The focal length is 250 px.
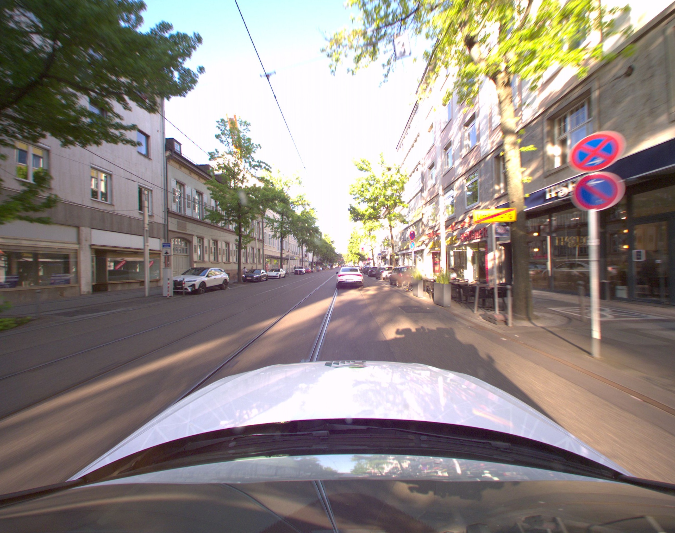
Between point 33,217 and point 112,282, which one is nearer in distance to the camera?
point 33,217

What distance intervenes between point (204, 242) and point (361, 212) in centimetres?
1639

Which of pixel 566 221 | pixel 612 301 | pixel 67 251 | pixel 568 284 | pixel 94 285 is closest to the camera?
pixel 612 301

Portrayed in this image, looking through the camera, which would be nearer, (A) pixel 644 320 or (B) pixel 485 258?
(A) pixel 644 320

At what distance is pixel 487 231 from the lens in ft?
49.3

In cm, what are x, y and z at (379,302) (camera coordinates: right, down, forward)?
(153, 152, 1041)

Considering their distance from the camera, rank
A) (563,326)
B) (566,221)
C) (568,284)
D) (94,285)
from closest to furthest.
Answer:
1. (563,326)
2. (568,284)
3. (566,221)
4. (94,285)

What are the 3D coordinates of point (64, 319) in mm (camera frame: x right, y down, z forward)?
(-8851, 1705, 8055)

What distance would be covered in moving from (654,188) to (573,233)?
6.19 metres

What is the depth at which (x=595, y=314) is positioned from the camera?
6465 millimetres

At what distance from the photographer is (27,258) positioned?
14.1 meters

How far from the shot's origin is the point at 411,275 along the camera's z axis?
15.2m

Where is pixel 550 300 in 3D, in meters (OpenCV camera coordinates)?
(7.46, 1.26, 9.04)

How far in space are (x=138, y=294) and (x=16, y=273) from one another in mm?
4490

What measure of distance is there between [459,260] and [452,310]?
19.2 m

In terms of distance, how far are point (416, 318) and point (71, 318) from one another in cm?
1077

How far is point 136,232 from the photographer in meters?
17.6

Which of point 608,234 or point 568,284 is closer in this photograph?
point 608,234

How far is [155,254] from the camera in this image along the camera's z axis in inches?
767

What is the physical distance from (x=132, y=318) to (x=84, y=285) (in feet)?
33.3

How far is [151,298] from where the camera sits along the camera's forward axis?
13.0 m

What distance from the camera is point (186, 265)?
2362cm

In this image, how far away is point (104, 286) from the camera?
1624 cm
